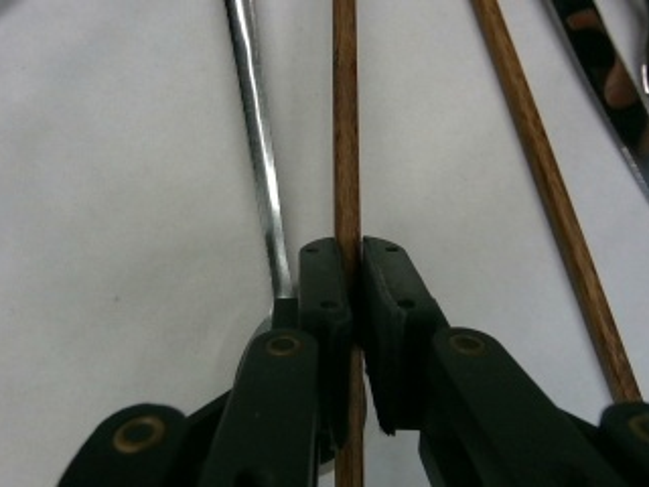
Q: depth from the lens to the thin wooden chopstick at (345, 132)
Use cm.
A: About 12.4 centimeters.
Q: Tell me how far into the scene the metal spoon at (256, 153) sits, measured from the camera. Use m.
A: 0.122 meters, roughly.
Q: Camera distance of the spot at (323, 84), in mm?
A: The spot at (323, 84) sits about 126 millimeters away.
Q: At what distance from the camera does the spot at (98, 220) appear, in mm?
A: It's about 117 millimeters away.
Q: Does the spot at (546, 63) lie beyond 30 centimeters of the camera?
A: nope
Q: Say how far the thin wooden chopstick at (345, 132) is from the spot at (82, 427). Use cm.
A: Close to 10.9 centimeters.
